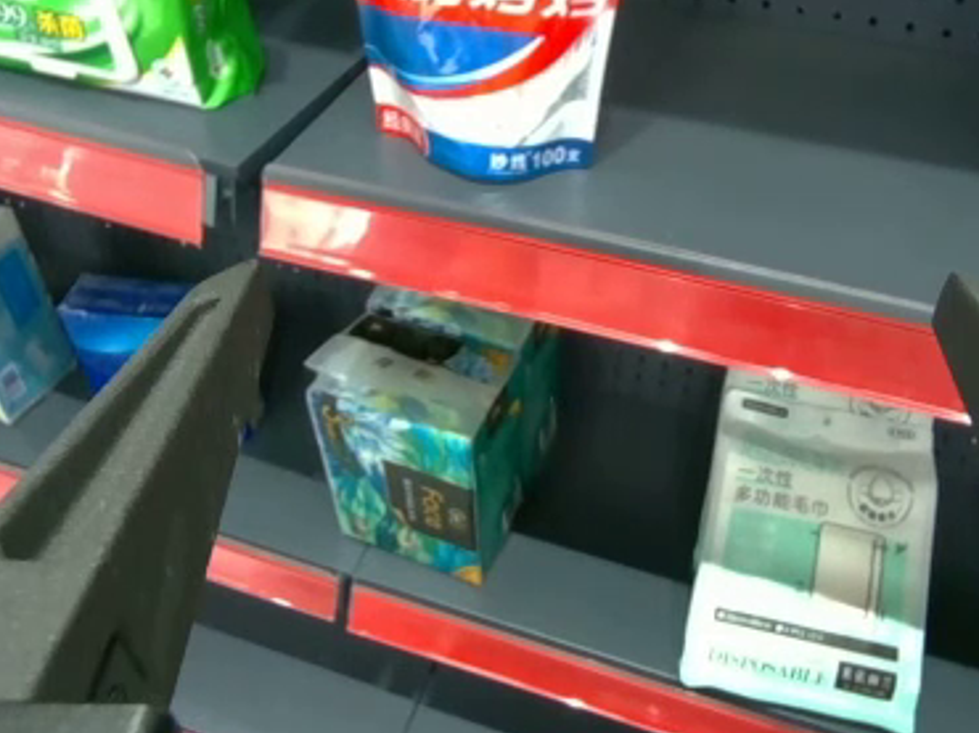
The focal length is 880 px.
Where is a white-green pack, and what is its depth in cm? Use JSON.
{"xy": [810, 549], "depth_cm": 65.0}
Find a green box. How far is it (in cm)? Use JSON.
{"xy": [427, 430], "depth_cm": 57.7}
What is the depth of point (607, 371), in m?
0.840
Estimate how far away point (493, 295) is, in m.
0.418
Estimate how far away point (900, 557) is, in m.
0.645
